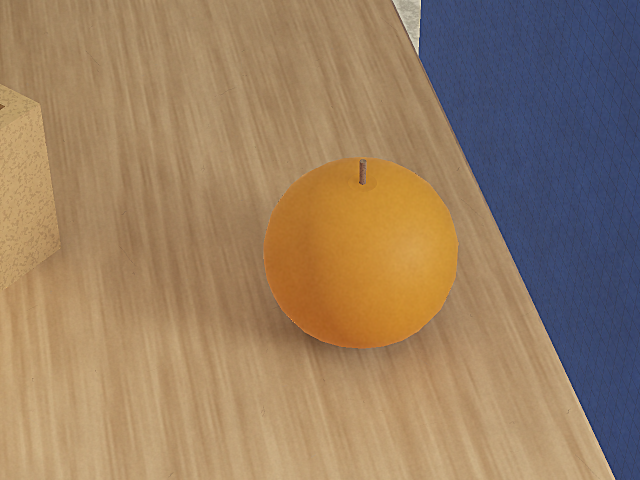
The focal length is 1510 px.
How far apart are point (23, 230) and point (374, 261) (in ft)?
0.513

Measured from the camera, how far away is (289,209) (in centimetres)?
56.8

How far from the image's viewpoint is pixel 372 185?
0.563 m

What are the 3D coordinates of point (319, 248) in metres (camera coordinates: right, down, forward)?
(0.000, 0.003, 0.553)

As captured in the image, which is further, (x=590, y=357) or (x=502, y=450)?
(x=590, y=357)

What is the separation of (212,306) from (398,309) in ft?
0.301

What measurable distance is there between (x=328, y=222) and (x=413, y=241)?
0.105 feet

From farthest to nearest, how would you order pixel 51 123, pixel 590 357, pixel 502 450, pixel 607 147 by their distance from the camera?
pixel 590 357, pixel 607 147, pixel 51 123, pixel 502 450

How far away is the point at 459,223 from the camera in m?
0.654

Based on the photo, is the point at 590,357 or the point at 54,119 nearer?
the point at 54,119

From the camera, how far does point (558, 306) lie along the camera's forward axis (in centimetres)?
136.1

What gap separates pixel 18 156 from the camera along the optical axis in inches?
23.42

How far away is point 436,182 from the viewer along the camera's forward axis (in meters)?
0.676

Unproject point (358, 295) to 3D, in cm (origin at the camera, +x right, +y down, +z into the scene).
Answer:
(1.4, 2.0, 55.3)

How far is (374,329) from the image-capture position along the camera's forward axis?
0.563m

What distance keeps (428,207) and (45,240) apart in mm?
169

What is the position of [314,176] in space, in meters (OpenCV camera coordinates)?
(-0.002, -0.024, 0.574)

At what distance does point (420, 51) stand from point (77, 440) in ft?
4.044

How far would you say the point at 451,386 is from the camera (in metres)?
0.581

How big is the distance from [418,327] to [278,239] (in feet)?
0.208

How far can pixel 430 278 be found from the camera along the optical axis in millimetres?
561

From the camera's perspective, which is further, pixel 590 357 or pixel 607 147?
pixel 590 357

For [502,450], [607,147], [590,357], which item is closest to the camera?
[502,450]
